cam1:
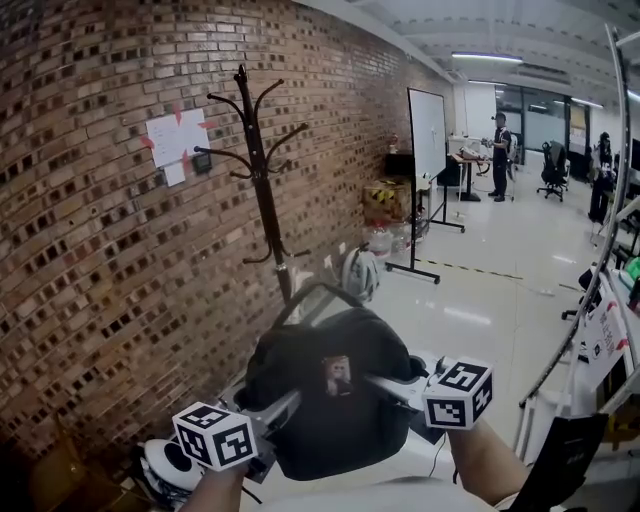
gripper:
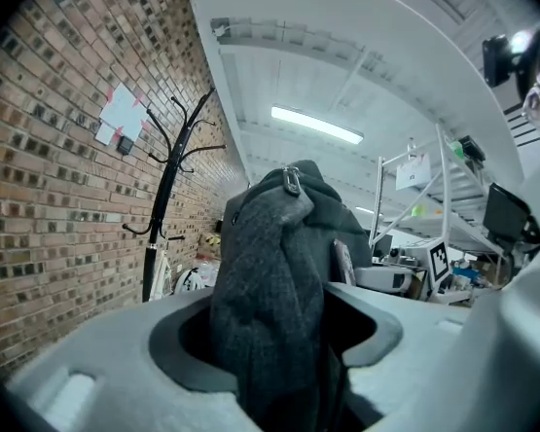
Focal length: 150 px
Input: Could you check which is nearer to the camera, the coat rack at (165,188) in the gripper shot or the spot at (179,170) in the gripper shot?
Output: The coat rack at (165,188) in the gripper shot
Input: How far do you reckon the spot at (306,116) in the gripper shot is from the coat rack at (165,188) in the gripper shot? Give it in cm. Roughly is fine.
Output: ~156cm
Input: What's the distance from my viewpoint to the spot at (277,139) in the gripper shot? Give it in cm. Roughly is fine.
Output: ~254cm
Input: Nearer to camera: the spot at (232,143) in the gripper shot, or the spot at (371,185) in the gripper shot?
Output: The spot at (232,143) in the gripper shot
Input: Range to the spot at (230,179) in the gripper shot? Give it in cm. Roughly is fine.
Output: ~281cm
